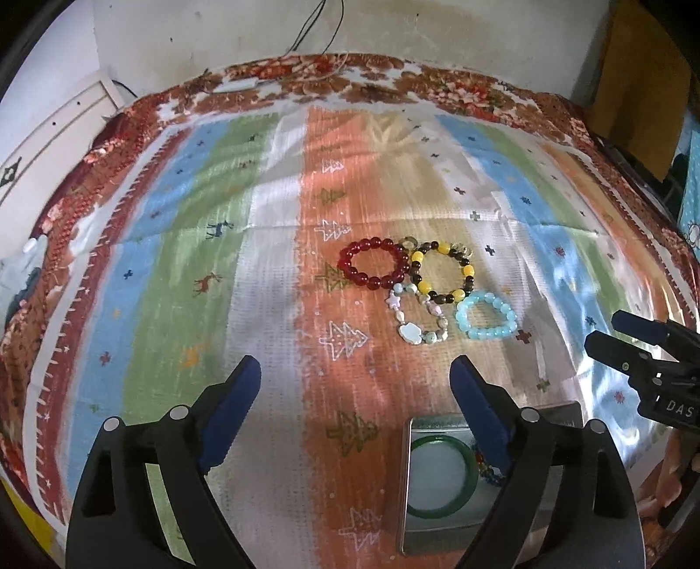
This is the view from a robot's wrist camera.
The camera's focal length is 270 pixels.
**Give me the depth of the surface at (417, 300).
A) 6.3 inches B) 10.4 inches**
B

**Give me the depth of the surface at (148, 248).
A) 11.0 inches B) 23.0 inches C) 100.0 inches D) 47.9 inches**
A

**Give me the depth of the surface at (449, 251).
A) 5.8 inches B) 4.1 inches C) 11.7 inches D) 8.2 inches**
C

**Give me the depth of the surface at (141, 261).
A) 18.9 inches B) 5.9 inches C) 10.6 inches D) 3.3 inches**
C

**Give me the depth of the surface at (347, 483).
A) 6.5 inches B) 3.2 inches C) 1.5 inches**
A

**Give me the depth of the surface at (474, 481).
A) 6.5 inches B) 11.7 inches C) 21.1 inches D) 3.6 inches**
A

